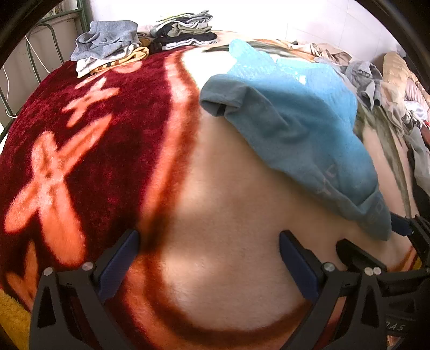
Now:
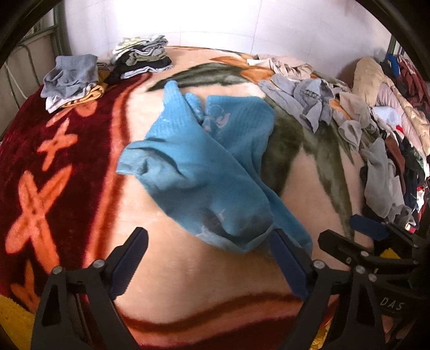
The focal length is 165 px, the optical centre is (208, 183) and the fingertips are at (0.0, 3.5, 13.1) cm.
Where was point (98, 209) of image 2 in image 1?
[157, 164]
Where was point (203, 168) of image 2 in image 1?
[304, 116]
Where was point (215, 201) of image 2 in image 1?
[322, 154]
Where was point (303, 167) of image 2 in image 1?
[370, 140]
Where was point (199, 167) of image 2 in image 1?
[300, 114]
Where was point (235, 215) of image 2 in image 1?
[348, 170]
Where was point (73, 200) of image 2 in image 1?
[114, 153]
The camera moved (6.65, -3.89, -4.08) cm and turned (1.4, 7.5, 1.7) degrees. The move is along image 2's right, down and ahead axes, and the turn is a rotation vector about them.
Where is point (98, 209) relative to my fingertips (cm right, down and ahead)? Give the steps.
Same point in image 1: (157, 164)
Lens distortion: too large to triangulate
Depth by eye ≈ 14.8 cm
Right of the camera ≈ -11.9 cm
Down from the camera ≈ 2.8 cm
Offset = (right, down, depth) - fingertips = (-11.9, 2.8, 14.8) - (0.0, 3.5, 13.1) = (-11.9, -0.7, 1.7) cm
Would the fingertips close on that exact spot? no
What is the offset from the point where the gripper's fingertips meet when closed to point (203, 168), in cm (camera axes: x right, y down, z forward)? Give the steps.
Same point in image 1: (304, 116)
Lens distortion: too large to triangulate
Depth by eye ≈ 16.7 cm
Right of the camera = (x - centre x) · depth / focal length = (203 - 208) · 16.7 / 165 = -0.5 cm
Down from the camera = (y - centre y) · depth / focal length = (168 - 183) · 16.7 / 165 = -1.5 cm
Offset = (right, down, depth) - fingertips = (-0.5, -1.5, 16.7) - (0.0, 3.5, 13.1) = (-0.5, -5.0, 3.6) cm
Would the fingertips close on that exact spot? no
